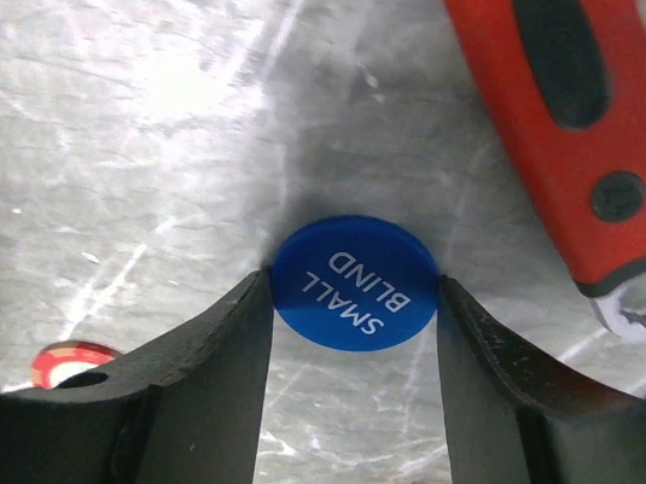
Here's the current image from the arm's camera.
Straight-line distance, the blue disc at (356, 284) to the red-handled wrench at (570, 89): 7 centimeters.
The depth of the point at (589, 106) is 10 centimeters.
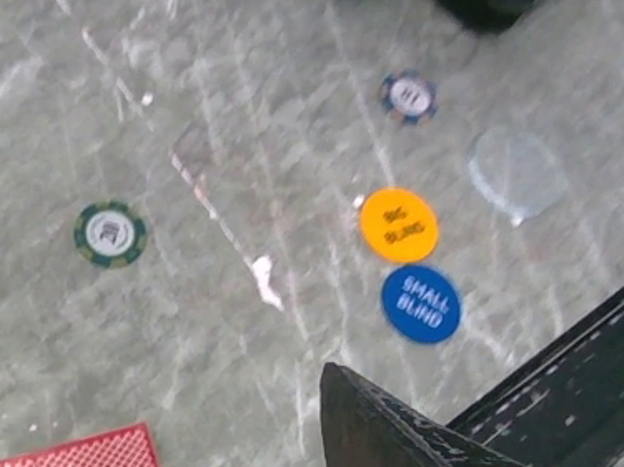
Straight-line distance, the point at (45, 303) to the point at (285, 361): 13 centimeters.
The depth of the point at (277, 102) is 47 centimeters.
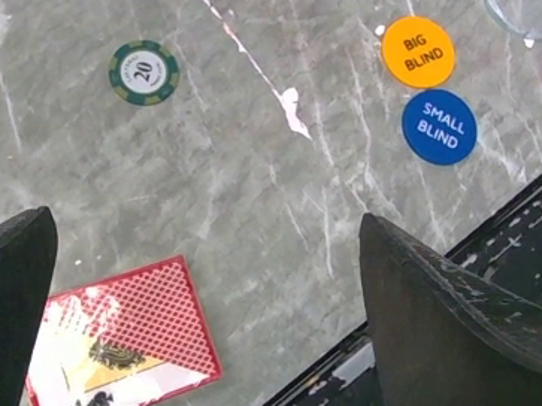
Straight-line distance, the orange disc at (418, 51) to the red card deck at (123, 363): 26 centimeters.
The depth of the blue disc at (438, 126) is 40 centimeters.
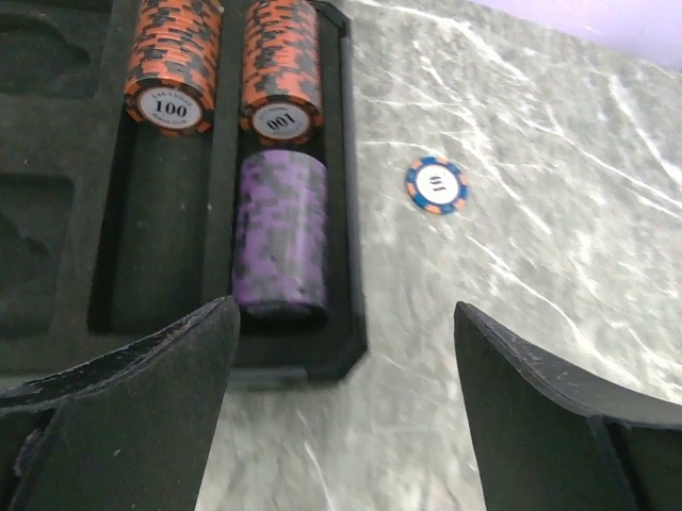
Straight-line distance, the loose chip at (437, 184) to the point at (551, 241): 8 centimeters.
The depth of the loose chip at (437, 184) is 29 centimeters.
